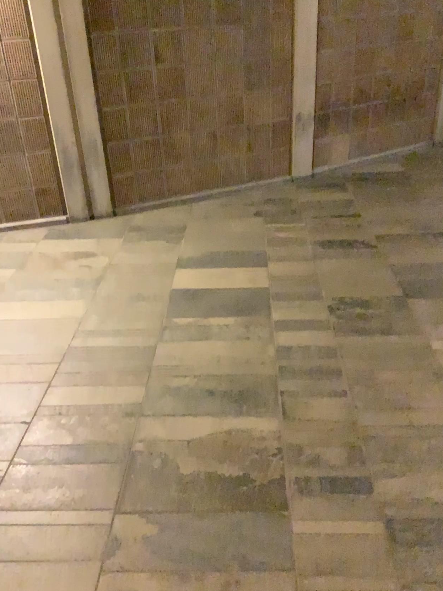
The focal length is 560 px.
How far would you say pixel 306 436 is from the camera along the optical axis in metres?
2.23

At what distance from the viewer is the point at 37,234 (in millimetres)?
4299

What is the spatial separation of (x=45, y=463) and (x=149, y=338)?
927 mm

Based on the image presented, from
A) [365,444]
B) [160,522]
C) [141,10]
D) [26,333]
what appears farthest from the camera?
[141,10]

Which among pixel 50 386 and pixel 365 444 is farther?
pixel 50 386

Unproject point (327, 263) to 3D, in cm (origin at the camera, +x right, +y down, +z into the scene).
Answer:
(68, -20, 362)

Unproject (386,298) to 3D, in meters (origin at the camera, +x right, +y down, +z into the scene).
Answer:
(0.93, 0.02, 3.17)

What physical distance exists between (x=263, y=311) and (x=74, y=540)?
1.63m

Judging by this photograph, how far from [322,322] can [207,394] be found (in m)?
0.83

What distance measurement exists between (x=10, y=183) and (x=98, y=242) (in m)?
0.84

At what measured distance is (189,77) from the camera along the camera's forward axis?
4.45 metres

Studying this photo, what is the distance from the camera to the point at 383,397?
7.94 ft

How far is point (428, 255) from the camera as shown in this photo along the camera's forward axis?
3.62m

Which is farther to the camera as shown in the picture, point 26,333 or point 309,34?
point 309,34

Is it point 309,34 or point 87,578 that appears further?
point 309,34

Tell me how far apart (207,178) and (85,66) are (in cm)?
135

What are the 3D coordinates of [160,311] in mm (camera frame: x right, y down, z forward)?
(-345, 91, 3171)

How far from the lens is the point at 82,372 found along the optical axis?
2.69m

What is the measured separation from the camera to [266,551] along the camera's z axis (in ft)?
5.82

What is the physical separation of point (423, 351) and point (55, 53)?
3153 mm

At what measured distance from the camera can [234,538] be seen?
5.98 ft

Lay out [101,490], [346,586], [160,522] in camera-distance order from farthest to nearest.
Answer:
[101,490] → [160,522] → [346,586]

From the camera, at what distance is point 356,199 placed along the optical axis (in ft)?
15.4
